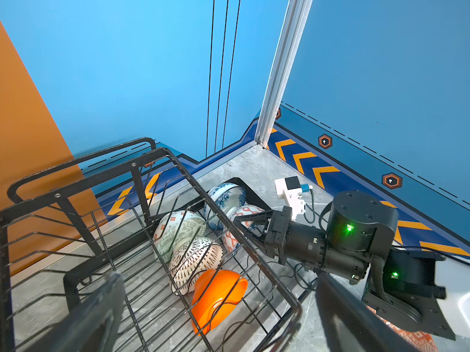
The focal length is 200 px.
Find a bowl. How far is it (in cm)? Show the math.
Position in the image: (209, 296)
Edges: (194, 285), (229, 313)
Apparent span = sqrt((229 - 194)^2 + (313 - 285)^2) = 45 px
Real span ≈ 7.3 cm
Distance = focal length * real span / apparent span = 200 * 7.3 / 45 = 32.4 cm
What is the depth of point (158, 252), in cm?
36.4
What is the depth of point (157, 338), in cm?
34.8
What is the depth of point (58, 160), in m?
0.35
